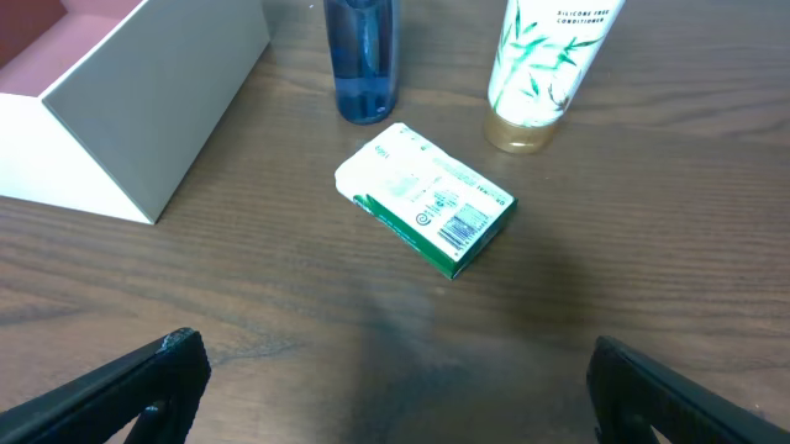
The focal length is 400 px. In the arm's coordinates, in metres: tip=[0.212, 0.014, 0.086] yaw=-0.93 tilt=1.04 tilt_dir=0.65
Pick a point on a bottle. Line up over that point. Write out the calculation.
Bottle: pixel (556, 30)
Spot straight below the gripper: (393, 428)
Error right in the picture ≈ 0.078 m
Error up in the picture ≈ 0.161 m
Picture right, in the arm's axes = (cos(yaw), sin(yaw)) = (cos(-0.93), sin(-0.93)) = (0.598, -0.802)
Picture up, in the arm's axes = (-sin(yaw), cos(yaw)) = (0.802, 0.598)
Move = error right × picture right + error up × picture up = 0.078 × (0.598, -0.802) + 0.161 × (0.802, 0.598) = (0.176, 0.034) m
Target = tip + move = (0.212, 0.014) + (0.176, 0.034) = (0.388, 0.048) m
Distance to move = √(0.176² + 0.034²) = 0.179 m
Already lined up (within 0.02 m)? 0.179 ≥ 0.02, so no
